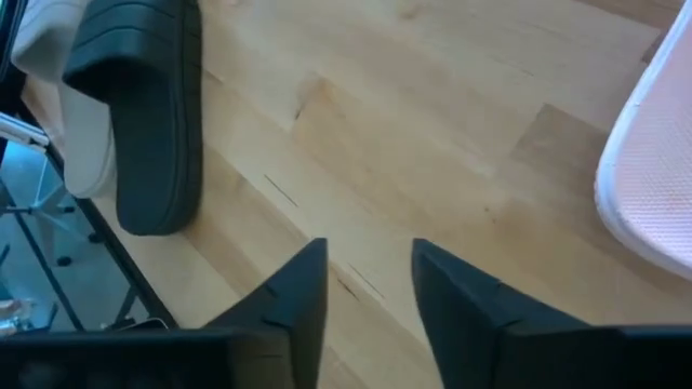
Q: Report the depth value at pixel (x=242, y=185). Roughly is fine. Use a full sentence.
A: In this image, the depth of pixel (x=242, y=185) is roughly 257mm.
Q: Which is nearest the camera out of pixel (x=66, y=211) and pixel (x=383, y=246)? Use a full sentence.
A: Between pixel (x=383, y=246) and pixel (x=66, y=211), the nearer to the camera turns out to be pixel (x=383, y=246).
Q: Is the separation between pixel (x=561, y=165) and the camera under 60mm? Answer yes or no.
A: no
Q: How far is pixel (x=522, y=219) from where the picture was taken? Roughly is fine. Use a full sentence.
A: From the viewpoint of this photo, pixel (x=522, y=219) is 166mm away.
Q: What depth would a depth sensor at the camera report for pixel (x=407, y=134)? Roughly is fine. Use a full sentence.
A: Along the camera's viewing axis, pixel (x=407, y=134) is 196mm out.
